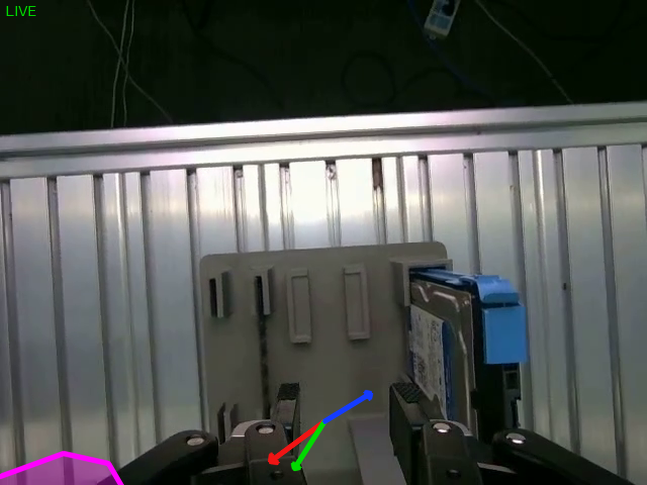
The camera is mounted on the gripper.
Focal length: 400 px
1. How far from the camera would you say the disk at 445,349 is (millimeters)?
228
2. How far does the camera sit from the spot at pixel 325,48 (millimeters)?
1174
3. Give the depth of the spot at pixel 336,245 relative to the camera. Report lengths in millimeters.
346
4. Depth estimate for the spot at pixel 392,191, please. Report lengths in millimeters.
347
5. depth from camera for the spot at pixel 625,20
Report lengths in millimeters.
1197
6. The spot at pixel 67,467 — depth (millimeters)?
338
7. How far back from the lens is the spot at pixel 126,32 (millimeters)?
1173
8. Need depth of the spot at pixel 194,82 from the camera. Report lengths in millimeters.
1172
